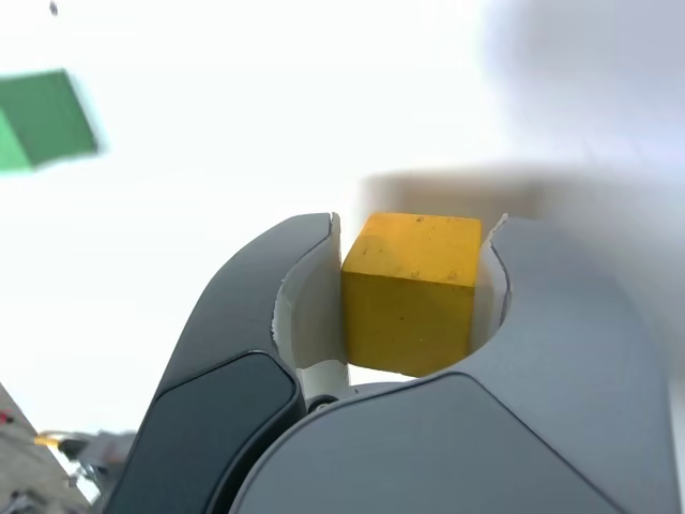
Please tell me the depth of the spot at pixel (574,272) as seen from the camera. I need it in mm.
~79 mm
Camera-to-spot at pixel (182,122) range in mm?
~196 mm
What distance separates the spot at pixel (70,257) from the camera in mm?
~274 mm
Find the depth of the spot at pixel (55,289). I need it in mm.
~298 mm
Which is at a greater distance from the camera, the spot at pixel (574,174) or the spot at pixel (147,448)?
the spot at pixel (574,174)
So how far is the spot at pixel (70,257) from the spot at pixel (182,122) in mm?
~145 mm
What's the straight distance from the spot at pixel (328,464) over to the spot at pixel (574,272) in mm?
~58 mm
